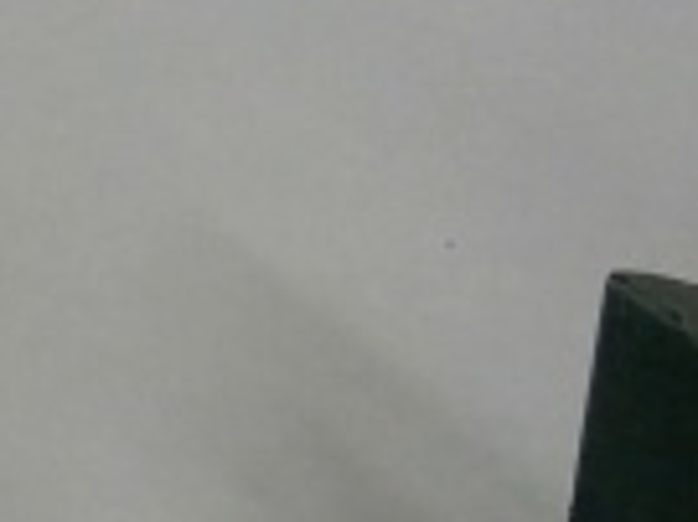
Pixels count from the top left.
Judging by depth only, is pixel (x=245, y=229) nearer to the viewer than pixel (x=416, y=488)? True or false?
False.

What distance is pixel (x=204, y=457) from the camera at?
~0.157m.

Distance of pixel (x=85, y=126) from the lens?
~0.189m.

